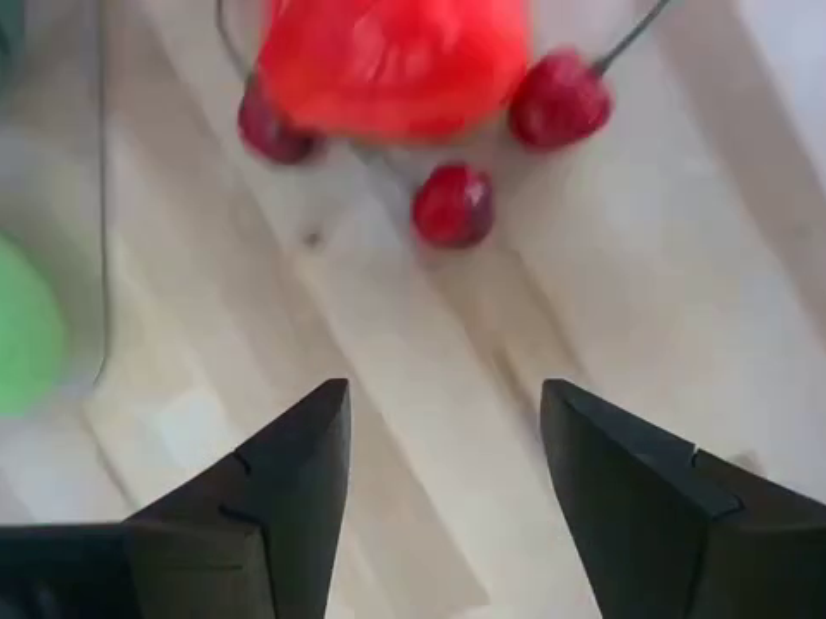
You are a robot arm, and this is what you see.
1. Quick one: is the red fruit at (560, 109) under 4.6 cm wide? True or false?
true
